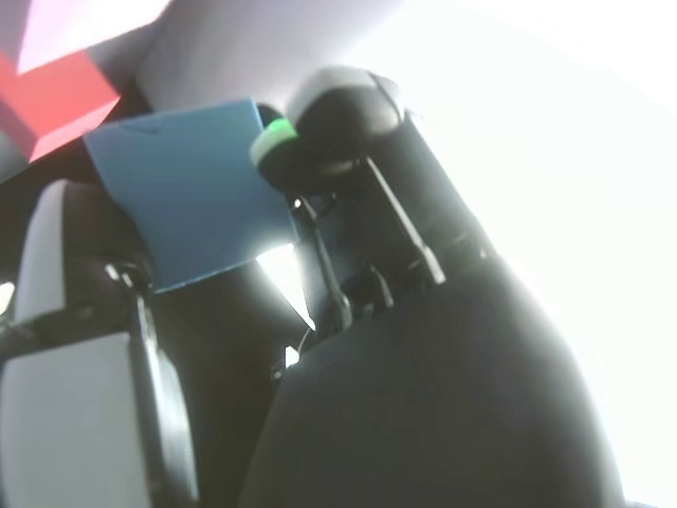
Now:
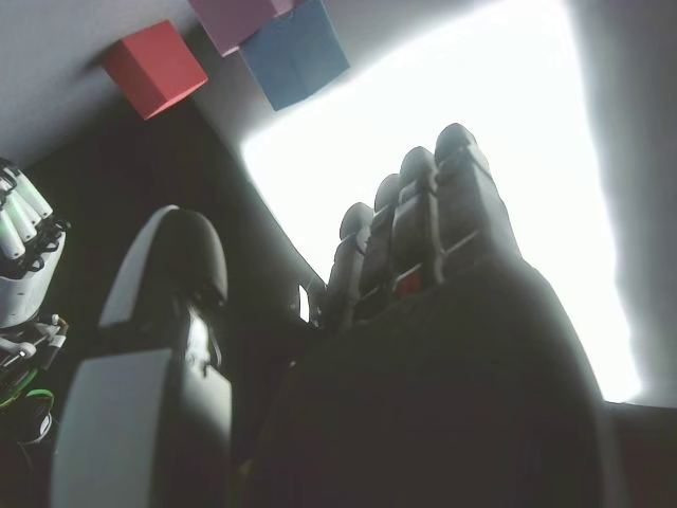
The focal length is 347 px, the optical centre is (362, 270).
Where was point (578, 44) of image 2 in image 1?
out of view
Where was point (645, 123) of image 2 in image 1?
out of view
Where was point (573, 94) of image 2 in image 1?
out of view
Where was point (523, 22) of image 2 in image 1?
out of view
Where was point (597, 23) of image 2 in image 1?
out of view
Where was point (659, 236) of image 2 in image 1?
out of view
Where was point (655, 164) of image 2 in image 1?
out of view
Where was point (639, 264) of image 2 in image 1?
out of view
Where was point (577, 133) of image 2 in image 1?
out of view
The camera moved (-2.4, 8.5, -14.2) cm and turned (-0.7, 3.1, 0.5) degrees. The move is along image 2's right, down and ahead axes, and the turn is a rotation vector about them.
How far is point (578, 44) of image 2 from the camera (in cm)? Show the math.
Same point in image 1: out of view, so can't triangulate
Depth by eye ≈ 34.2 cm
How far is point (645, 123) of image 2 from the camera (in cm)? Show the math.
Same point in image 1: out of view, so can't triangulate
Depth by eye ≈ 35.6 cm
